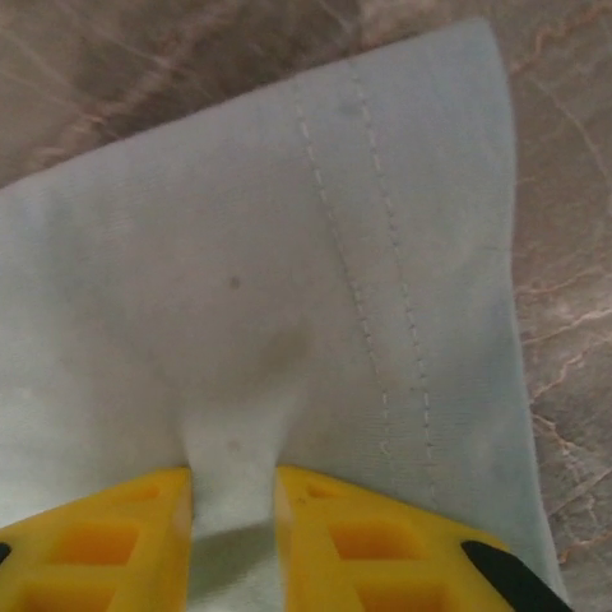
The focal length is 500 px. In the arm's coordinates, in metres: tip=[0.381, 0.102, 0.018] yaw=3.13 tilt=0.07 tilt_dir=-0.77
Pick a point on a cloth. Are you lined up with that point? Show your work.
Cloth: pixel (259, 283)
Where the gripper would land: (234, 489)
Gap right in the picture ≈ 0.005 m
Gap up in the picture ≈ 0.042 m
Picture right, in the arm's axes = (cos(yaw), sin(yaw)) = (cos(3.13), sin(3.13)) = (-1.000, 0.012)
Picture up, in the arm's axes = (-sin(yaw), cos(yaw)) = (-0.012, -1.000)
Move = gap right × picture right + gap up × picture up = 0.005 × (-1.000, 0.012) + 0.042 × (-0.012, -1.000) = (-0.006, -0.042) m
New position = tip + move = (0.381, 0.102) + (-0.006, -0.042) = (0.375, 0.060) m
Distance to move = √((-0.006)² + (-0.042)²) = 0.042 m
Lined up (within 0.02 m)? 0.042 ≥ 0.02, so no
